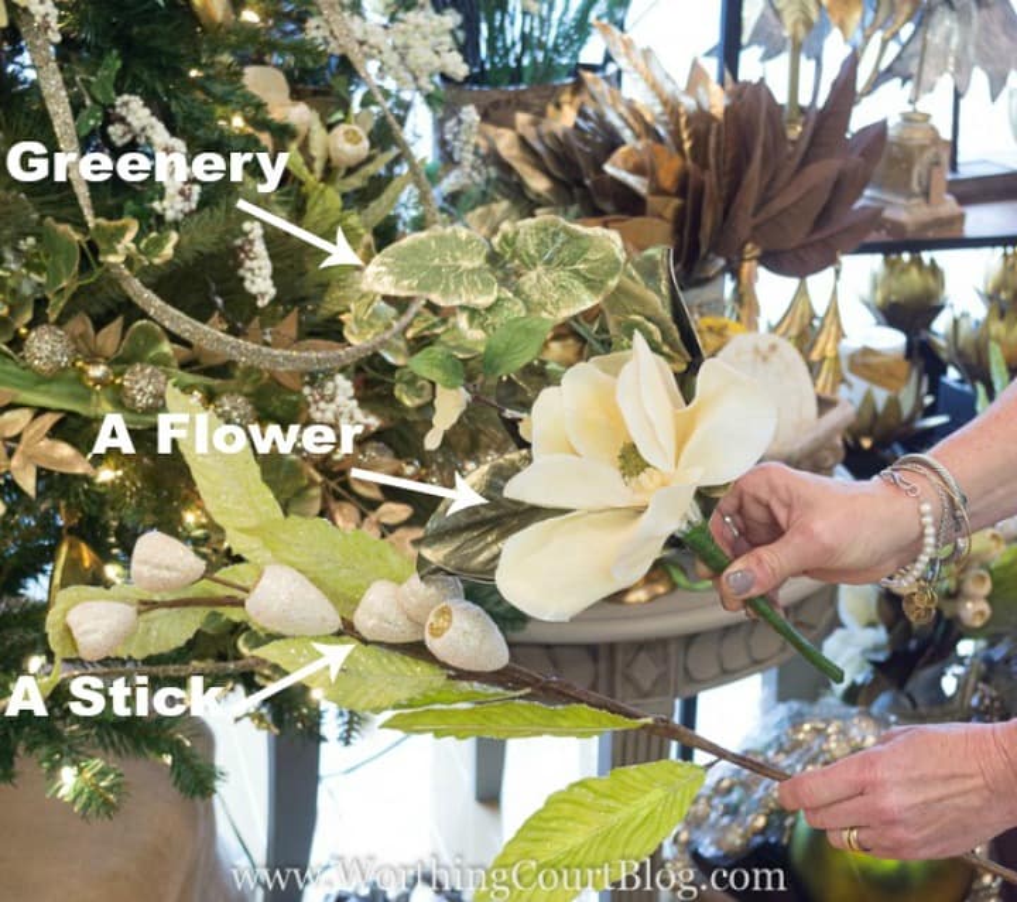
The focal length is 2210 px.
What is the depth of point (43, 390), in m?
1.75
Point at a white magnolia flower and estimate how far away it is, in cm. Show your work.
Position in the image: (623, 472)
Edges: (507, 597), (725, 365)
Size in the image = sqrt((725 - 507)**2 + (597 - 365)**2) = 318 px
Physical size ~ 17.8 cm
Distance from the camera = focal length * physical size / size in the image = 2210 * 17.8 / 318 = 123.7 cm
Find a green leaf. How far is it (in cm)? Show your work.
Position in the image: (512, 721)
Edges: (382, 724), (644, 721)
Size in the image = sqrt((644 - 382)**2 + (724 - 721)**2) = 262 px
Physical size ~ 15.0 cm
Distance from the camera = focal length * physical size / size in the image = 2210 * 15.0 / 262 = 126.5 cm
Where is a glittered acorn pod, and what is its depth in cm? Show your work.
Position in the image: (291, 604)
Edges: (254, 587), (341, 625)
Size in the image = sqrt((341 - 254)**2 + (625 - 587)**2) = 95 px
Physical size ~ 5.6 cm
Distance from the camera = focal length * physical size / size in the image = 2210 * 5.6 / 95 = 130.3 cm
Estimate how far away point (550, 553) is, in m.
1.25
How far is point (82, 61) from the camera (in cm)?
175.8
